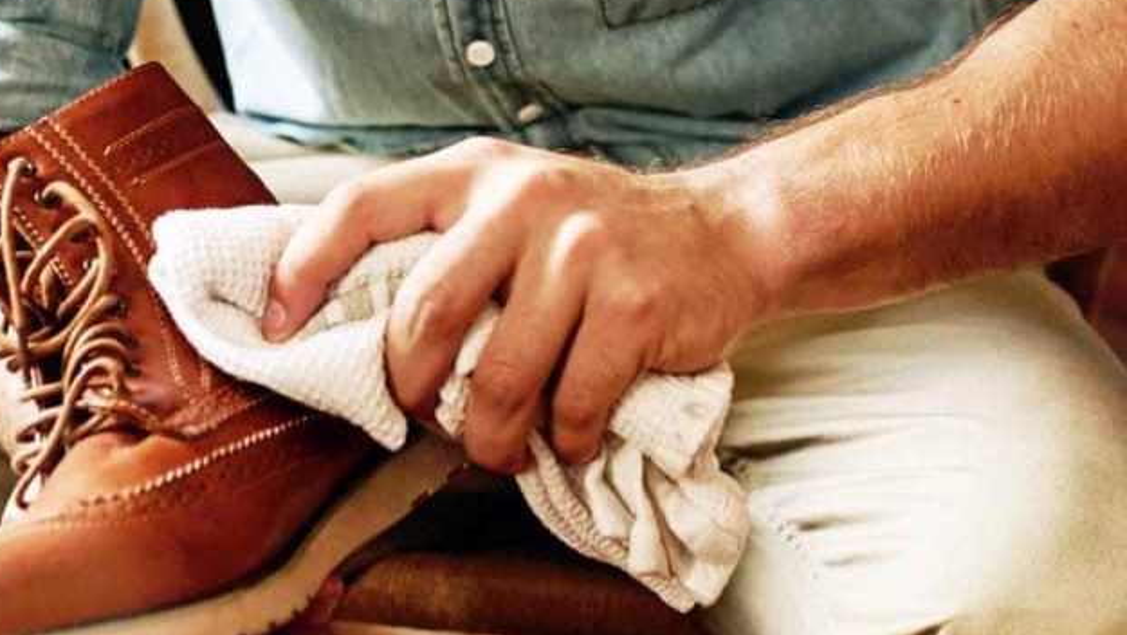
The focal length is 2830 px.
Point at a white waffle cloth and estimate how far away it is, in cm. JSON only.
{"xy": [345, 379], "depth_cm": 81.3}
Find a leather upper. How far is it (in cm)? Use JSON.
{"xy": [159, 433], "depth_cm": 80.7}
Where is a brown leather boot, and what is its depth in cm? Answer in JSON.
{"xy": [105, 477], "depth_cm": 79.0}
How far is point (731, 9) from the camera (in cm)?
99.3
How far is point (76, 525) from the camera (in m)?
0.769
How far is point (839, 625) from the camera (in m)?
0.826
